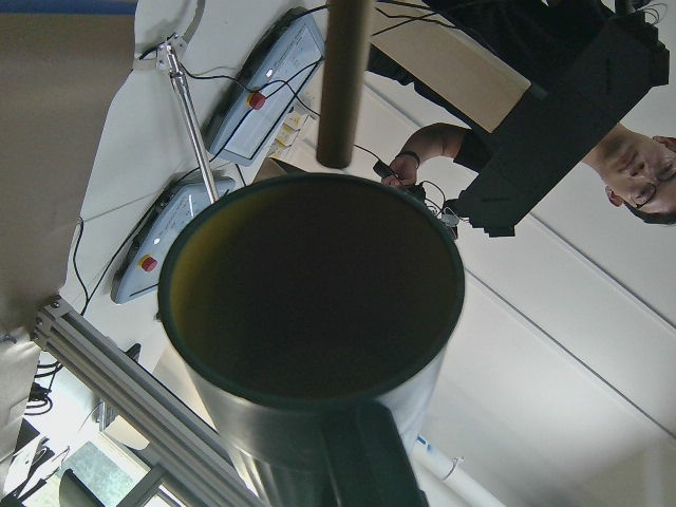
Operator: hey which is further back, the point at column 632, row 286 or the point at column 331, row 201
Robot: The farther one is the point at column 632, row 286.
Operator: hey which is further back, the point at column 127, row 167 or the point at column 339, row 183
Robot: The farther one is the point at column 127, row 167.
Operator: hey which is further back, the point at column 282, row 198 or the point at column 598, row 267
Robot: The farther one is the point at column 598, row 267.
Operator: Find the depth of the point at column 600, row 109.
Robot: Close to 80.2 centimeters.
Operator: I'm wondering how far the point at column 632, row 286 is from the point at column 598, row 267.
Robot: Estimated: 15.8 centimeters.
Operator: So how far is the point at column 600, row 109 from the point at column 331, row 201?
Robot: They're about 81.1 centimeters apart.
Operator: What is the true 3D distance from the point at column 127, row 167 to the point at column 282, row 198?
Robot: Just about 66.1 centimeters.
